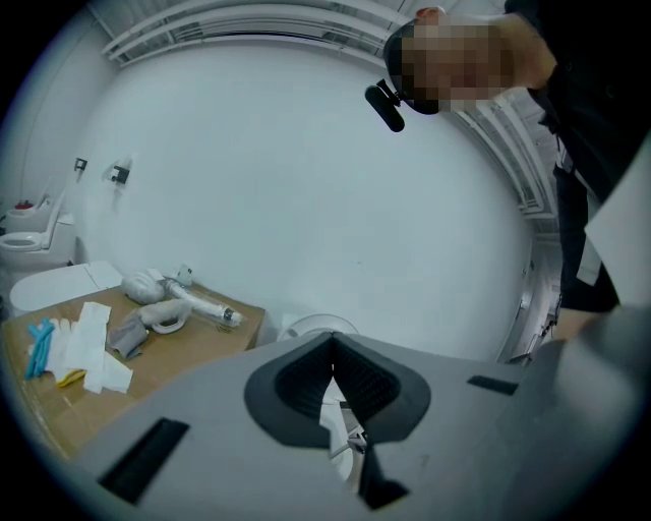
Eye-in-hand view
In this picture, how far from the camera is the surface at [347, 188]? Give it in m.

about 0.76 m

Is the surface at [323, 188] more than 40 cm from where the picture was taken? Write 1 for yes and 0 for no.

1

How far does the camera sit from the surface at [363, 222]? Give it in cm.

about 79 cm

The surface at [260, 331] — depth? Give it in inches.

about 29 in

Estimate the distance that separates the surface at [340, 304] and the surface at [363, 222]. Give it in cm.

about 46 cm

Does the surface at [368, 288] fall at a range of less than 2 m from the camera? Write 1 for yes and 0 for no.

1

